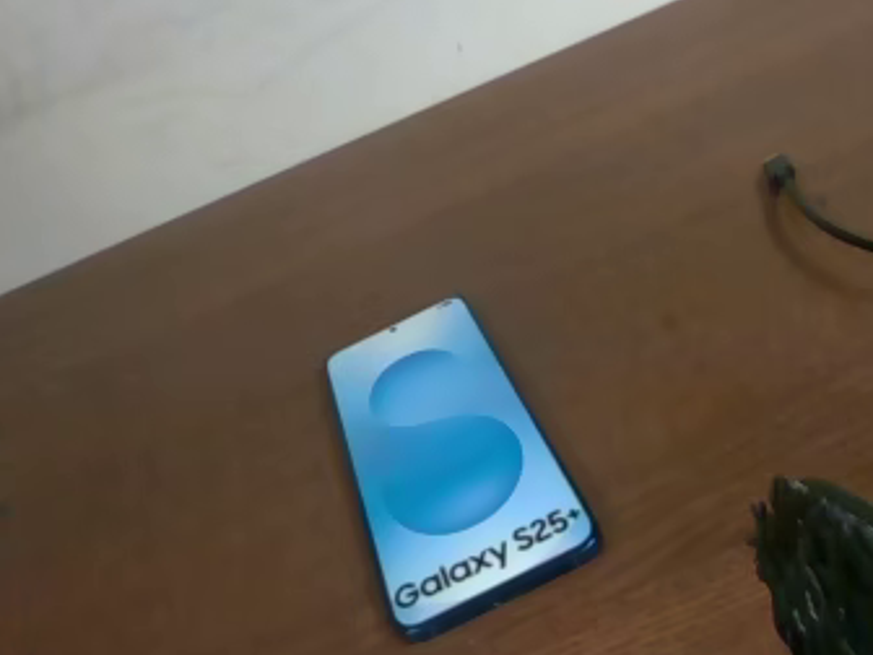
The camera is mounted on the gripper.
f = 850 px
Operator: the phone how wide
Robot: 7.3 cm
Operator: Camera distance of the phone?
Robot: 29.6 cm
